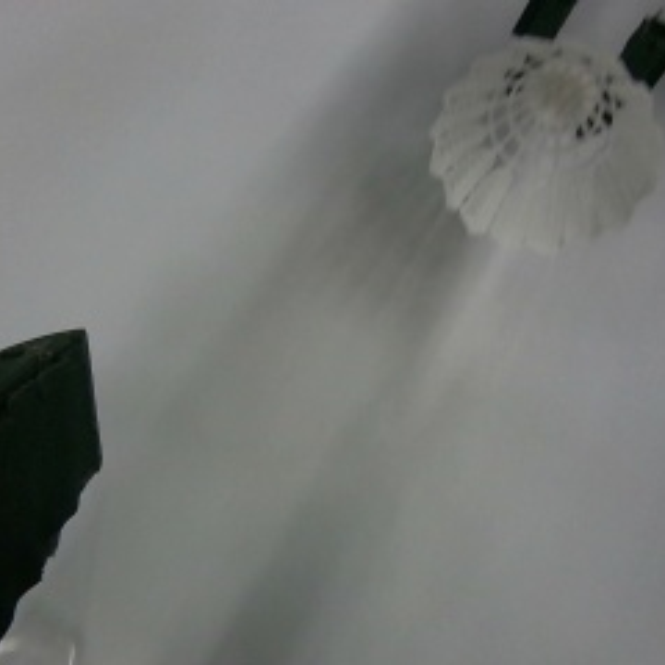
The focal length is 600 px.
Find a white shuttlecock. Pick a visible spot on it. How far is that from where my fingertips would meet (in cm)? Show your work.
Where the fingertips would meet: pixel (386, 372), depth: about 11.4 cm
White shuttlecock: pixel (544, 128), depth: about 17.9 cm
Forward = object depth - fingertip depth = 17.9 - 11.4 = 6.5 cm
Right of the fingertips: about 5.3 cm
Down from the fingertips: about -6.9 cm
Total distance = sqrt(forward^2 + right^2 + down^2) = sqrt(6.5^2 + 5.3^2 + (-6.9)^2) = 10.9 cm
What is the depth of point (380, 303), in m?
0.260
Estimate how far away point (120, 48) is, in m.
0.312
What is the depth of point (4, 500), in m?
0.067
